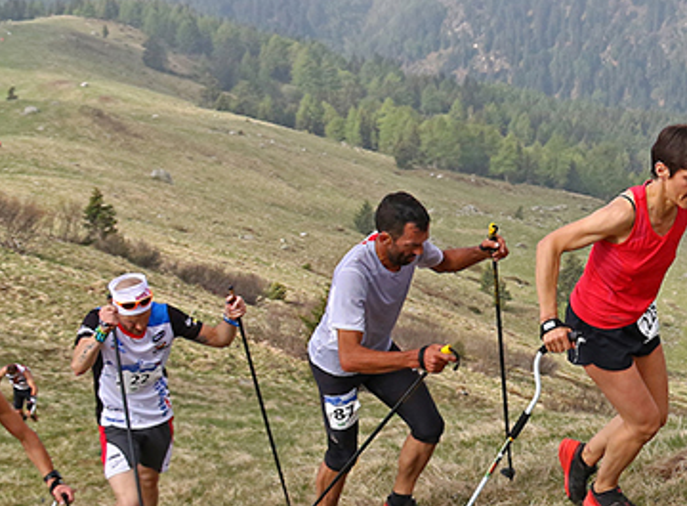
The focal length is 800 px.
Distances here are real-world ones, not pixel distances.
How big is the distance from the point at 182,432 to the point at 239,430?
56.9 inches

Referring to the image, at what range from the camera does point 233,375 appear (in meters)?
26.5

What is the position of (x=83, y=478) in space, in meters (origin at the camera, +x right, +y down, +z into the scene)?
(-4.51, 3.97, 14.53)

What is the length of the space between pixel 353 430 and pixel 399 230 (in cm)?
221

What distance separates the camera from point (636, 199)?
6.43 metres

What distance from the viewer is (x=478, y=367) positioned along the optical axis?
3937 cm

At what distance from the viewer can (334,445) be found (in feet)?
26.8

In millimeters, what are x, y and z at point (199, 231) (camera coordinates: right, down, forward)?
(-10443, -1442, 61421)

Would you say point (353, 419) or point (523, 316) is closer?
point (353, 419)

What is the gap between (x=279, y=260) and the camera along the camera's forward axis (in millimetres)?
58334

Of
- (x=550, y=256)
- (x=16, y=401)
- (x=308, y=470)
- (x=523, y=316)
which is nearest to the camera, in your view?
(x=550, y=256)

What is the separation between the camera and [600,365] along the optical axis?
6.87 metres

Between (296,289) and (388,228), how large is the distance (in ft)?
133

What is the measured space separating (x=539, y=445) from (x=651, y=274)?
649 cm

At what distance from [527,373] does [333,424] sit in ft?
99.9

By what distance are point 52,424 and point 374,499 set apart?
9748 mm

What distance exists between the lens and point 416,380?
760 centimetres

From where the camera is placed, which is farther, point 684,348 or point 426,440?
point 684,348

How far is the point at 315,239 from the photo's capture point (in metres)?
74.6

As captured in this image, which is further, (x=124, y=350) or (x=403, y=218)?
(x=124, y=350)

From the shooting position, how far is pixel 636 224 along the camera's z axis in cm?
641

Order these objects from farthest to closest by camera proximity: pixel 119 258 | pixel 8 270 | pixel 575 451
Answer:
pixel 119 258
pixel 8 270
pixel 575 451

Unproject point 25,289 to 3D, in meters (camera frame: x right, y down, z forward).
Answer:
(-11.09, 1.36, 30.03)
